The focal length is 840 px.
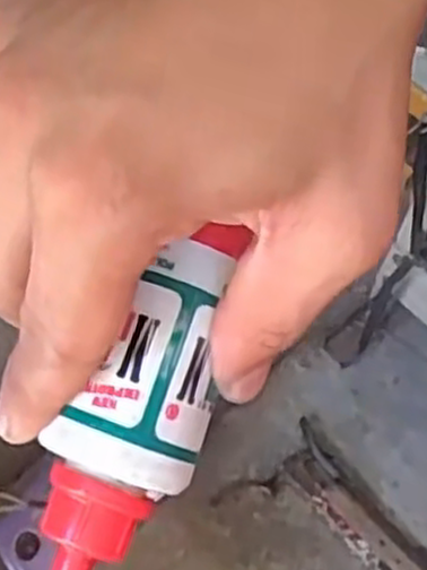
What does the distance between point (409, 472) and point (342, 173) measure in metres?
1.375

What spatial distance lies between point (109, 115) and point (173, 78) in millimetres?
14

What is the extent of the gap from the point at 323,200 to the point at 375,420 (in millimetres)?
1360

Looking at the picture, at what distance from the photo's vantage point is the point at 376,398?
1.500 metres

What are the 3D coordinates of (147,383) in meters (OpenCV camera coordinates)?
(-0.016, 0.023, 0.208)

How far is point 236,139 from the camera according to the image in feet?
0.513

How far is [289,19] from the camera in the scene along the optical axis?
6.17 inches

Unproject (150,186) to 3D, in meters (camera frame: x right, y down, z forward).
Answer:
(-0.012, -0.018, 0.154)

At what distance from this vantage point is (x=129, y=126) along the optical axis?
15.2 centimetres

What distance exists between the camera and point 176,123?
0.154 m

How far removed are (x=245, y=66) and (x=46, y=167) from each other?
4.2 cm

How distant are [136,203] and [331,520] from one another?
4.304 ft

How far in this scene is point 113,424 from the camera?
20.6cm

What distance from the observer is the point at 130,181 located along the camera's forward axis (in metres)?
0.152

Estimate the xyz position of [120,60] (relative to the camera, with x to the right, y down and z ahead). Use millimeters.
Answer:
(-18, -42, 153)

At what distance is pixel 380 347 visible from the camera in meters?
1.518

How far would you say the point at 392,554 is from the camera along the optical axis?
135.4cm
